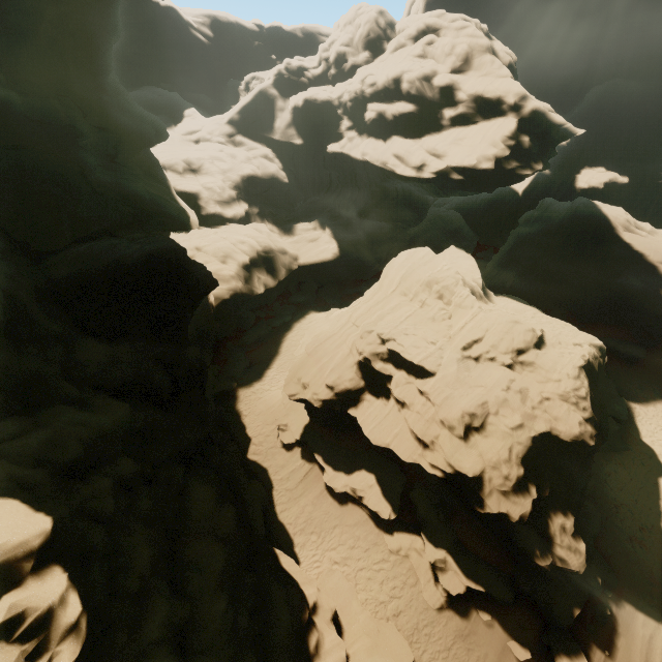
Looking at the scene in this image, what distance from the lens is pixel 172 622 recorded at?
23.5 ft

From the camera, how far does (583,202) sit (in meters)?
32.8

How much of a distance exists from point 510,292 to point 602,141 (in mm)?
37026

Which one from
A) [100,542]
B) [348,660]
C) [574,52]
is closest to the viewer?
[100,542]

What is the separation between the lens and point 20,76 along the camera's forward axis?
16.5 meters

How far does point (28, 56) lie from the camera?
16.6 metres

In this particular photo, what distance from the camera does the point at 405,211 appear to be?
3544 cm

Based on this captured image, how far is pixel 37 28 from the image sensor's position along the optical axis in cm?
1673

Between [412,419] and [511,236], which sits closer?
[412,419]

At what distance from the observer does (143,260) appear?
14.8 metres

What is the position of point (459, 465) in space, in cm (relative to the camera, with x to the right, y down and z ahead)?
(522, 548, 1343)

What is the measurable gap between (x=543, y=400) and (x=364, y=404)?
8.35m

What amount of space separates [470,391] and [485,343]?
319 centimetres

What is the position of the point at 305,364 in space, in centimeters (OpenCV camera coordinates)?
(-149, 197, 1941)

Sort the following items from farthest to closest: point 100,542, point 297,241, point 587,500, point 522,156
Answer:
point 297,241
point 522,156
point 587,500
point 100,542

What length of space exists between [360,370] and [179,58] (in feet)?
203

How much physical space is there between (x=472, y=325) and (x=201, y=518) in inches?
608

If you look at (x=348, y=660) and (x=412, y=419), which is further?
(x=412, y=419)

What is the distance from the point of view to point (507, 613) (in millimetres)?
12727

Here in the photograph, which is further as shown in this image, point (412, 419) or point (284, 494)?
point (284, 494)

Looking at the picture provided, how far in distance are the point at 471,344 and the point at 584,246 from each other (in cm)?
2300

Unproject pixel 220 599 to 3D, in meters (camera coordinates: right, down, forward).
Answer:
(-2.81, 6.85, 8.45)

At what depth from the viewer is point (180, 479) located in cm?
1081
